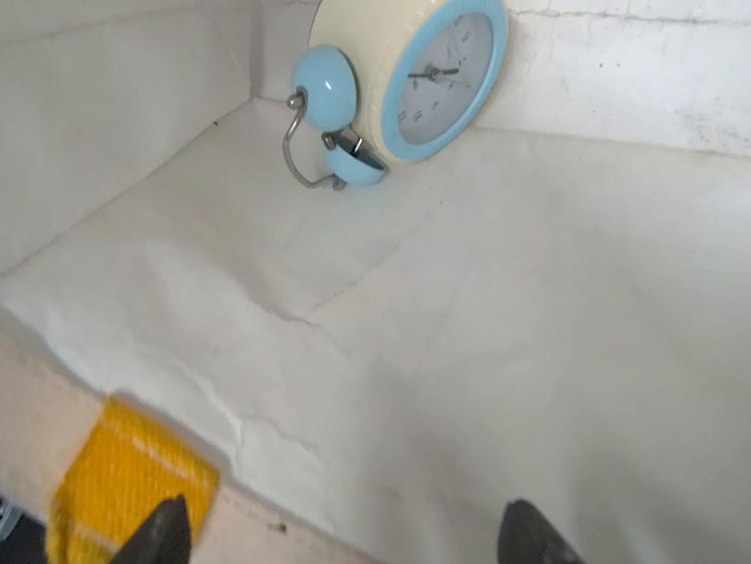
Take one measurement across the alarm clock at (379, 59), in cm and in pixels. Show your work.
Physical span: about 9.4 cm
Edge pixels: (293, 69), (505, 46)
Span in pixels = sqrt((505 - 293)^2 + (69 - 46)^2) = 213 px
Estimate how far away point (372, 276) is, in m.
0.201
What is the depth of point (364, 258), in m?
0.208
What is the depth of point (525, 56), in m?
0.240
